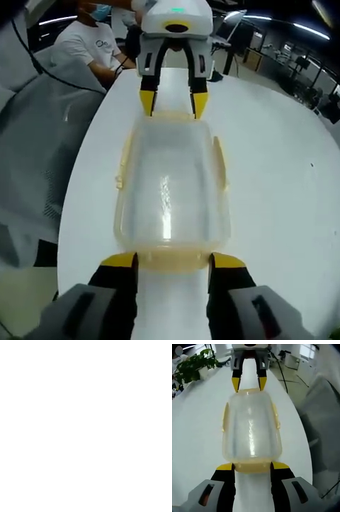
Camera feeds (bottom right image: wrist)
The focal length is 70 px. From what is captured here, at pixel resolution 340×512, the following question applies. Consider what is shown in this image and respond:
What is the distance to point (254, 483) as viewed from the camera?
150mm

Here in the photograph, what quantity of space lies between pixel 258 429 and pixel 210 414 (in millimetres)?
190

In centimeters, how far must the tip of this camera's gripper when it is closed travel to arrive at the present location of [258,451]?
5.3

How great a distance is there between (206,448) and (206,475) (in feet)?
0.28

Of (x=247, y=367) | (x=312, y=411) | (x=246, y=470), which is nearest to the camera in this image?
(x=246, y=470)

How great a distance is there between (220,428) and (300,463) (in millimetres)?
270

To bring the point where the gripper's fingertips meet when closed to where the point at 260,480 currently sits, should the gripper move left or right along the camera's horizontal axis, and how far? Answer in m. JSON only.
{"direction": "right", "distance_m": 0.021}

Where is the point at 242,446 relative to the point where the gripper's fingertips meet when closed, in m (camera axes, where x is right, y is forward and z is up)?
(-0.024, 0.055, 0.005)

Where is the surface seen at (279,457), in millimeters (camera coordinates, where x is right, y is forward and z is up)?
(64, 180, -78)

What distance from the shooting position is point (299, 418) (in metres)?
0.23

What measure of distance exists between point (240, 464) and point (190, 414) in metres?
0.34

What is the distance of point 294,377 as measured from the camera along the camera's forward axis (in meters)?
1.90

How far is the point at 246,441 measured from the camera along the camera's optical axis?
183 millimetres

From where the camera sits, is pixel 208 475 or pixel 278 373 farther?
pixel 278 373

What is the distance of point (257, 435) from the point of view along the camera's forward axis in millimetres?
190

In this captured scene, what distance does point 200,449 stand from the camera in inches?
7.20

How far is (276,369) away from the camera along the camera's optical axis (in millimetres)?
2083

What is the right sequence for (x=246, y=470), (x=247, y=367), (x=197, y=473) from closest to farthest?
(x=246, y=470) < (x=197, y=473) < (x=247, y=367)

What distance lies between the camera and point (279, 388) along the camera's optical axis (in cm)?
30.5

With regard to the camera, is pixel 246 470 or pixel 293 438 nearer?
pixel 246 470

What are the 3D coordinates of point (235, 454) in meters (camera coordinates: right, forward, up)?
(-0.051, 0.171, -0.066)

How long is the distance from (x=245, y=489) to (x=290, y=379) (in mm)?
2602

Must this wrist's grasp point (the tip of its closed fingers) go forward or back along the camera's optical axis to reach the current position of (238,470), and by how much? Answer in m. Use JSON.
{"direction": "back", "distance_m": 0.018}

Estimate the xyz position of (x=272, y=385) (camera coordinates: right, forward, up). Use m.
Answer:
(0.083, 0.311, 0.203)

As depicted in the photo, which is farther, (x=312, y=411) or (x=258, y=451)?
(x=312, y=411)

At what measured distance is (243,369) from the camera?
412 millimetres

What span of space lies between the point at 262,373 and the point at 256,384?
0.18 meters
